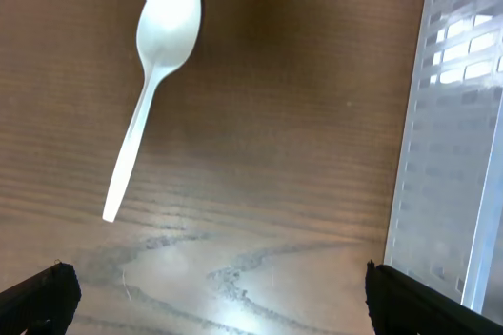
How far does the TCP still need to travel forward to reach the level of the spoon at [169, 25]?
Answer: 14.9 cm
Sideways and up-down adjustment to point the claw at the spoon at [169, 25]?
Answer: Left 3.1 cm, then up 7.0 cm
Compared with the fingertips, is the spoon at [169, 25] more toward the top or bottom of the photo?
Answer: Top
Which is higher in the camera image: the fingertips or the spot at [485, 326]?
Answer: The fingertips
